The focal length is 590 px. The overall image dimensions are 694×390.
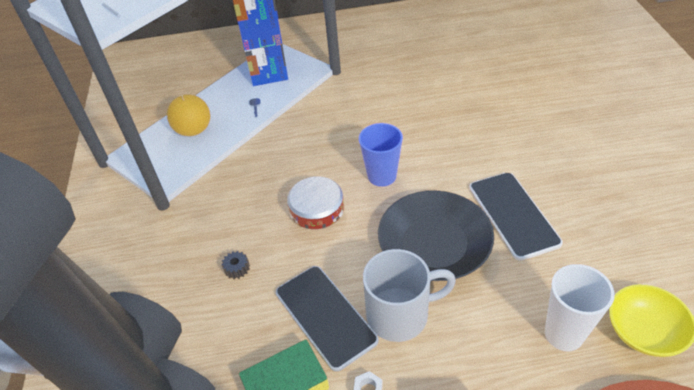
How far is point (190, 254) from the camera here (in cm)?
88.0

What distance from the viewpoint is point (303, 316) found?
78.7cm

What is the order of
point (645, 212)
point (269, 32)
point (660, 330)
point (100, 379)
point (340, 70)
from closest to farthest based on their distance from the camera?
point (100, 379) → point (660, 330) → point (645, 212) → point (269, 32) → point (340, 70)

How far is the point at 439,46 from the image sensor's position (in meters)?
1.193

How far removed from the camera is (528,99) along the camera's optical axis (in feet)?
3.492

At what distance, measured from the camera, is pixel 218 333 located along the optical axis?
0.788 meters

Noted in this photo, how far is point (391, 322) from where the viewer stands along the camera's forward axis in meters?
0.728

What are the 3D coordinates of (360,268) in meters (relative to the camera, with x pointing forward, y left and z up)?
(0.843, -0.019, -0.104)

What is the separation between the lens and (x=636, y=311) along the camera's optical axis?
0.764 metres

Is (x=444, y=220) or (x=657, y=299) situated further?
(x=444, y=220)

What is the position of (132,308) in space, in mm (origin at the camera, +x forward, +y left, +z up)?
(605, 219, -116)

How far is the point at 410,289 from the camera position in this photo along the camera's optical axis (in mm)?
803

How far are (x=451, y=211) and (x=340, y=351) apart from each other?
0.277 meters

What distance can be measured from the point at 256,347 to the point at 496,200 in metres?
0.415

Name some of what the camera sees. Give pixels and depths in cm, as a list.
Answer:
- cup [384,161]: 89.3 cm
- can [315,203]: 88.5 cm
- gear [235,265]: 83.9 cm

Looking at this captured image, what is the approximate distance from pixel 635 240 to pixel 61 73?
87.0 cm

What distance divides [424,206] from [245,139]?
0.346m

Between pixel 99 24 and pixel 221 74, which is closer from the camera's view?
pixel 99 24
